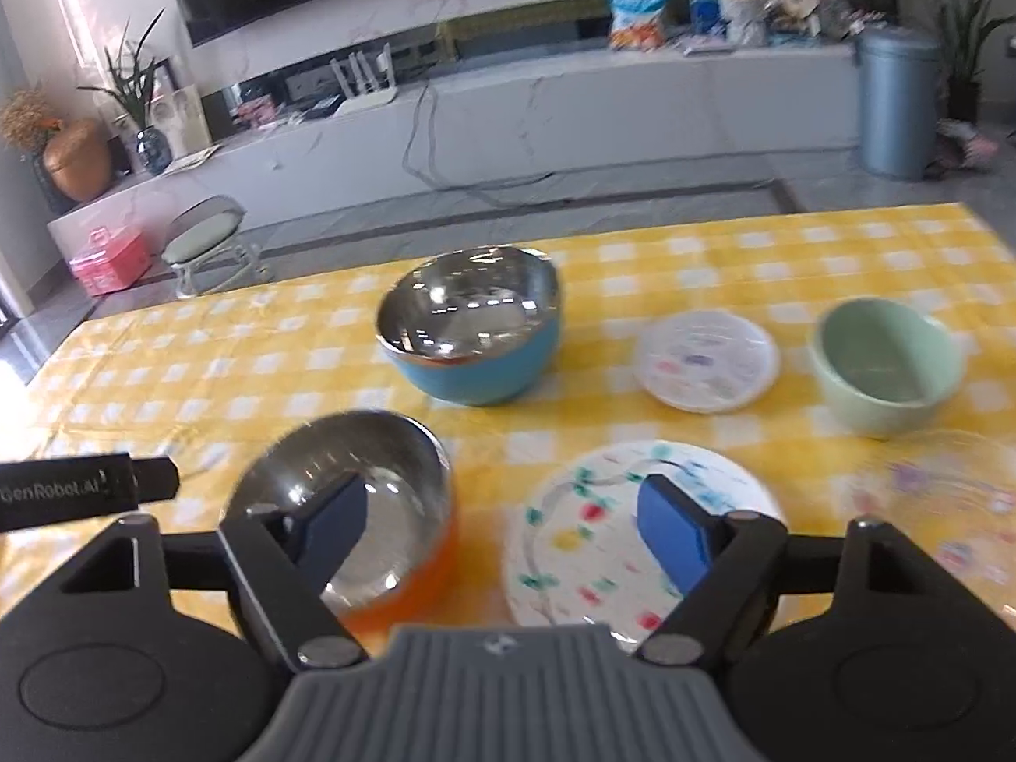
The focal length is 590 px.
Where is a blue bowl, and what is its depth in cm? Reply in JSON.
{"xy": [470, 324], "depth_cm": 41.0}
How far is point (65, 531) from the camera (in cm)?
37.7
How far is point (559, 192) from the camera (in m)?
1.56
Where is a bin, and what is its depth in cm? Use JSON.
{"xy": [899, 61], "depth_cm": 110.4}
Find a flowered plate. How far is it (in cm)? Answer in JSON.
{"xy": [579, 560], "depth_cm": 28.8}
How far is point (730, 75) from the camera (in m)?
1.42
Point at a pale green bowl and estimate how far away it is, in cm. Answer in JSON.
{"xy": [886, 363], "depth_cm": 31.8}
